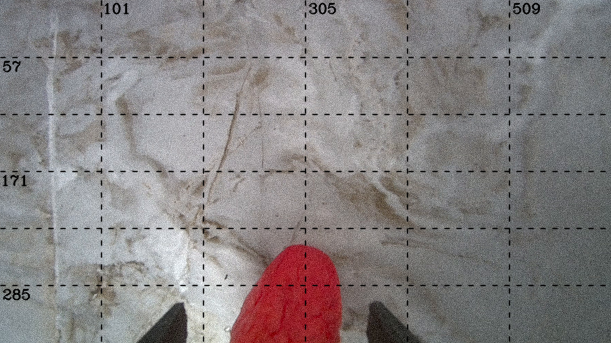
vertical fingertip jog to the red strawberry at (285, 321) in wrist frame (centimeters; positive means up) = -0.2
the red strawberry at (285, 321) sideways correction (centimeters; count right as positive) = +0.4
